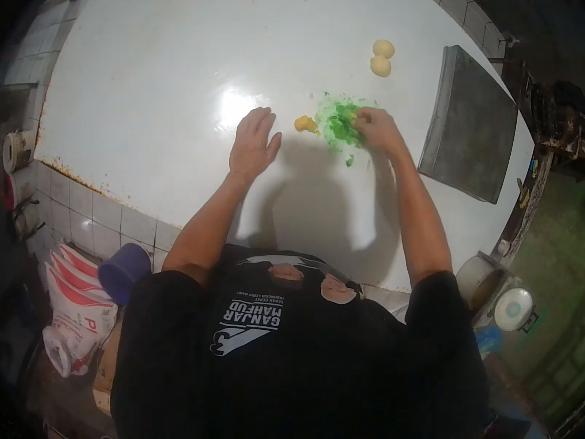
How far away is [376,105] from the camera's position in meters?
0.49

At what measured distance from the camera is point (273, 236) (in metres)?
0.60

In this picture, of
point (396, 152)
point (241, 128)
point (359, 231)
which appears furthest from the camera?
point (359, 231)

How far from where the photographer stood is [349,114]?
446 millimetres

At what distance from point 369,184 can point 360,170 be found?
1.94 inches

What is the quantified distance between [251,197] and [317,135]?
21.7cm

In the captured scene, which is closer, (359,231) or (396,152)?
(396,152)

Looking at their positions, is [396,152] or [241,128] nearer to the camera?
[396,152]

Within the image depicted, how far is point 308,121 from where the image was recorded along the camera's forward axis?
0.46 meters

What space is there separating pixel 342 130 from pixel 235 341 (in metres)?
0.49

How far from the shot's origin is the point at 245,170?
46.6 cm

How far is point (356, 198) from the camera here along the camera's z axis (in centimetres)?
58.6

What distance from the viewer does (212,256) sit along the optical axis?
363 mm

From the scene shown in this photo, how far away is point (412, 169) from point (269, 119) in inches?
12.42

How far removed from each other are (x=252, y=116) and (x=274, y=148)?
0.09m

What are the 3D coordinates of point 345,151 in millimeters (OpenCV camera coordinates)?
(131, -170, 530)

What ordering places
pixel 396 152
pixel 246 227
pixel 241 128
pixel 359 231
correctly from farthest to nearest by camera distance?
pixel 359 231 > pixel 246 227 > pixel 241 128 > pixel 396 152

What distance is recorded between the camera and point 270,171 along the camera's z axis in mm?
526

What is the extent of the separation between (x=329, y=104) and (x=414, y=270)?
410 millimetres

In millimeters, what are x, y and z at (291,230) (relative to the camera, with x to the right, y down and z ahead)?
(-2, 30, 602)

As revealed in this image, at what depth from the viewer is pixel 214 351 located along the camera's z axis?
0.17 meters

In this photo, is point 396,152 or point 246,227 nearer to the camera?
point 396,152

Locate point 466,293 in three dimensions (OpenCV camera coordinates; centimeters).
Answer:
(69.4, 30.4, 66.8)
